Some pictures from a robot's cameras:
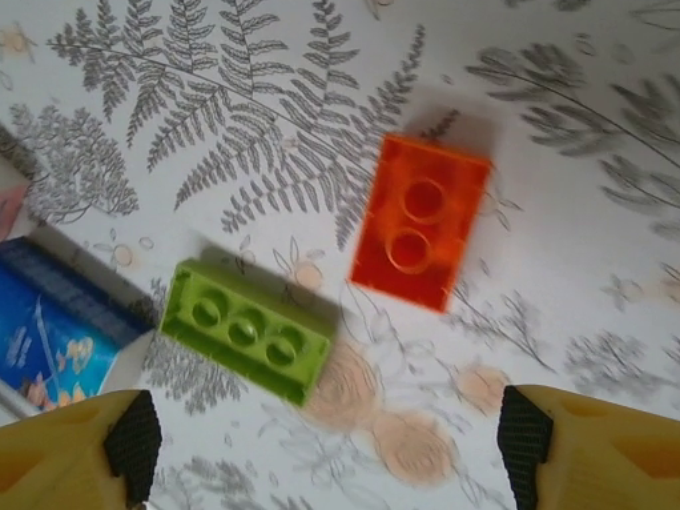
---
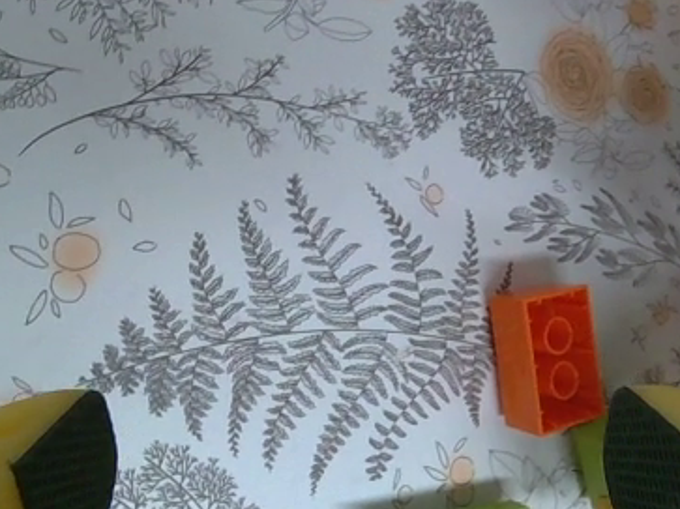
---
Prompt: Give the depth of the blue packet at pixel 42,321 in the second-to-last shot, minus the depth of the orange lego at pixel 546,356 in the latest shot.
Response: -5.9 cm

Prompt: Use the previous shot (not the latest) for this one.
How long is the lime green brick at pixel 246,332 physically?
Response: roughly 6.4 cm

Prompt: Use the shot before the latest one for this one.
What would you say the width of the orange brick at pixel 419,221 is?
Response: roughly 3.0 cm

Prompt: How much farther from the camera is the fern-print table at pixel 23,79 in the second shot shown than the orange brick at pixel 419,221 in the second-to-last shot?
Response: 5.6 cm

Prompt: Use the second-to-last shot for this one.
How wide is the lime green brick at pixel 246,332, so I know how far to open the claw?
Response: roughly 3.3 cm

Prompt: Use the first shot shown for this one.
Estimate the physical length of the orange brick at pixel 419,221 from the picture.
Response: roughly 4.8 cm

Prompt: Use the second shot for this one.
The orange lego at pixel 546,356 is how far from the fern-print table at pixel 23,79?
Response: roughly 19.6 cm

